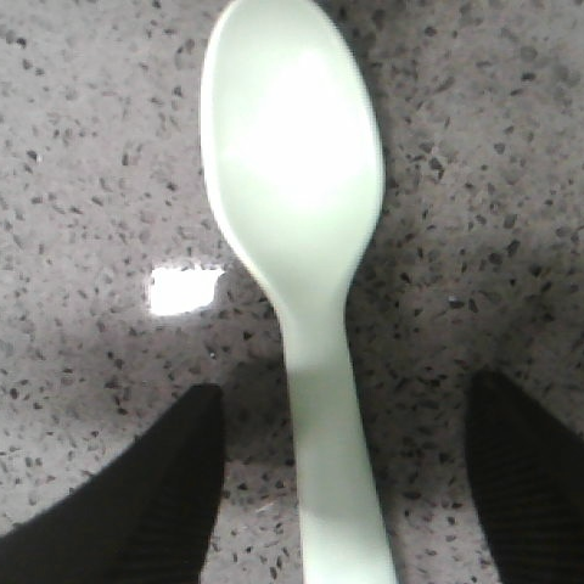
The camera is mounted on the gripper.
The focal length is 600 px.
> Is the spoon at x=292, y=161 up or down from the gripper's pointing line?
up
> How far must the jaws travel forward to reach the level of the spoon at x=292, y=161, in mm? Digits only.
6
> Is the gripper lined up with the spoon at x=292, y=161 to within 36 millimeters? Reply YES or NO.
NO
